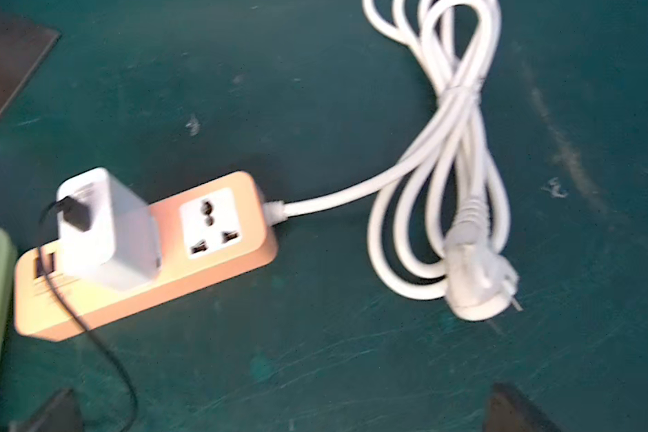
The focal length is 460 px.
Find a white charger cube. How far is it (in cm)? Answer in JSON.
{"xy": [114, 253], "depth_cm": 23.3}
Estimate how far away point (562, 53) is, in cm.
31.6
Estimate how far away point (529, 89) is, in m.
0.31
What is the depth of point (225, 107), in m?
0.35
